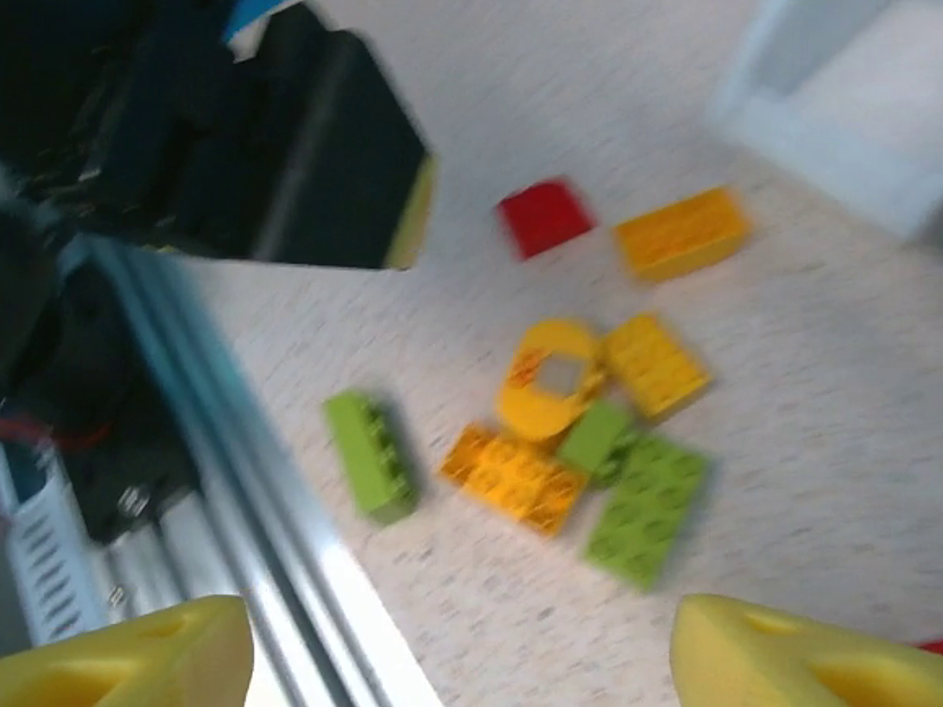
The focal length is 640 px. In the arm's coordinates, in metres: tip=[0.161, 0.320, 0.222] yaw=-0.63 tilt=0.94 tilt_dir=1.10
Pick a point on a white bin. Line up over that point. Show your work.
White bin: at (847, 85)
Spot straight below the gripper: (564, 676)
Offset right in the picture: about 0.187 m
Offset up in the picture: about 0.301 m
Picture right, in the arm's axes = (cos(yaw), sin(yaw)) = (cos(-0.63), sin(-0.63)) = (0.808, -0.589)
Picture up, in the arm's axes = (-sin(yaw), cos(yaw)) = (0.589, 0.808)
Move = offset right * picture right + offset up * picture up = 0.187 * (0.808, -0.589) + 0.301 * (0.589, 0.808) = (0.328, 0.133) m
Goal = tip + move = (0.161, 0.320) + (0.328, 0.133) = (0.489, 0.453) m
Distance to move = sqrt(0.328^2 + 0.133^2) = 0.354 m
Lined up before the move (within 0.02 m)? 0.354 >= 0.02, so no
